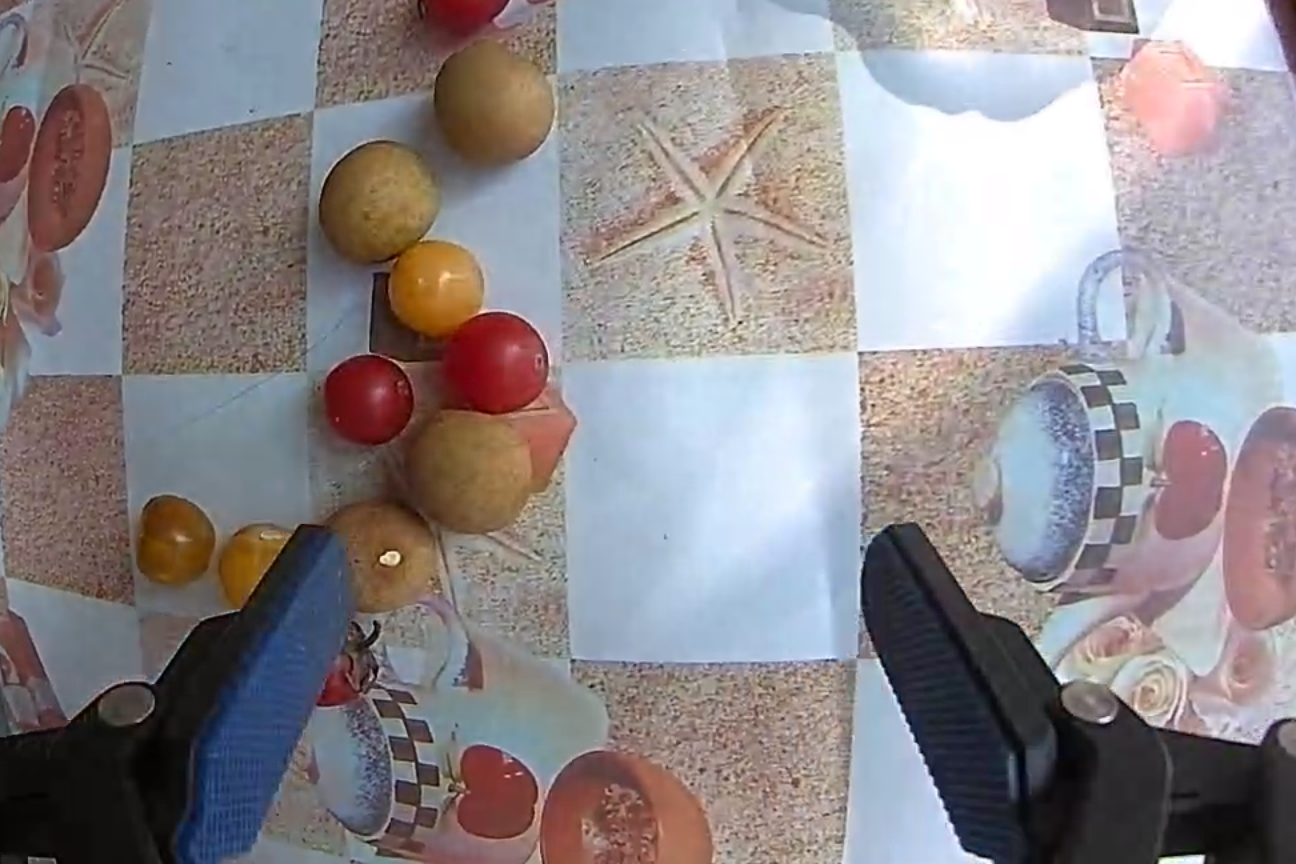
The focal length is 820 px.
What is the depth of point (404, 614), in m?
0.18
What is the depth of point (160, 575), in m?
0.17
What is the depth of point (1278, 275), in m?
0.15
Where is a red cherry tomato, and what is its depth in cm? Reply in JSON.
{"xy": [495, 362], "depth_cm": 16.3}
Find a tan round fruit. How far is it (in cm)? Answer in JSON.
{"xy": [495, 110], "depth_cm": 16.2}
